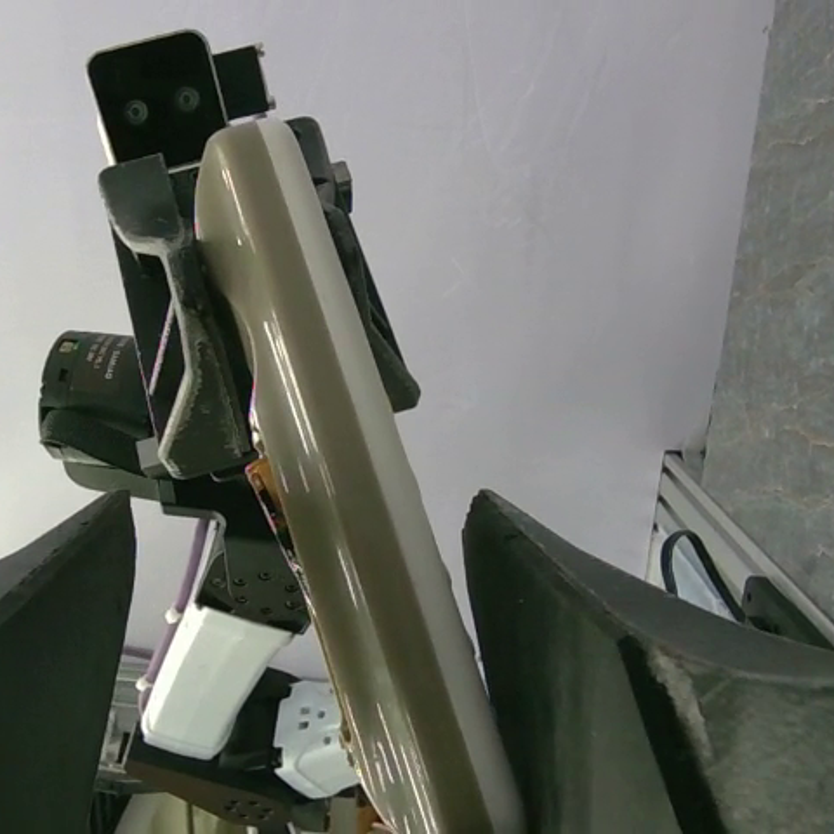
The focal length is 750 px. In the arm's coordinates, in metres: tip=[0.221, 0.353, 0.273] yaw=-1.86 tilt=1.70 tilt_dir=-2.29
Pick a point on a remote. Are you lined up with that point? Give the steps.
Remote: at (322, 398)
Going straight down, the gripper lands: right of the picture
Gap right in the picture ≈ -0.019 m
Gap up in the picture ≈ -0.032 m
Picture right, in the arm's axes = (cos(yaw), sin(yaw)) = (cos(-1.86), sin(-1.86)) = (-0.285, -0.958)
Picture up, in the arm's axes = (-sin(yaw), cos(yaw)) = (0.958, -0.285)
Move = gap right × picture right + gap up × picture up = -0.019 × (-0.285, -0.958) + (-0.032) × (0.958, -0.285) = (-0.025, 0.027) m
New position = tip + move = (0.221, 0.353) + (-0.025, 0.027) = (0.196, 0.380) m
Length of the move = √((-0.025)² + 0.027²) = 0.037 m
Lined up (within 0.02 m)? 0.037 ≥ 0.02, so no
